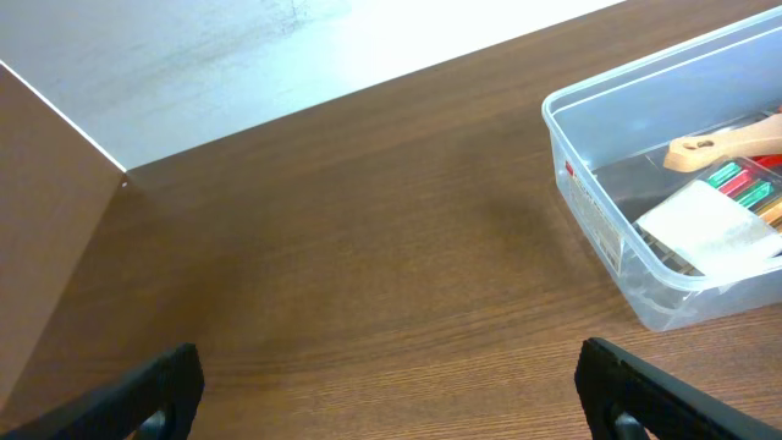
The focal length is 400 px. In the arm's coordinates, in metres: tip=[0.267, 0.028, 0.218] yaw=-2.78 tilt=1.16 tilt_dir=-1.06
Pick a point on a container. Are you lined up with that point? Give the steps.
Container: at (701, 87)
Going straight down, the gripper lands: below the image
Offset right in the image ≈ 0.218 m
Offset up in the image ≈ 0.264 m
Image right, in the arm's axes = (cos(yaw), sin(yaw)) = (cos(-2.78), sin(-2.78)) = (-0.935, -0.354)
Image up, in the arm's axes = (-sin(yaw), cos(yaw)) = (0.354, -0.935)
Move = offset right * image right + offset up * image up = 0.218 * (-0.935, -0.354) + 0.264 * (0.354, -0.935) = (-0.110, -0.324) m
Goal = tip + move = (0.267, 0.028) + (-0.110, -0.324) = (0.157, -0.296) m
Length of the move = sqrt((-0.110)^2 + (-0.324)^2) = 0.342 m
Lined up (within 0.02 m)? 0.342 >= 0.02, so no
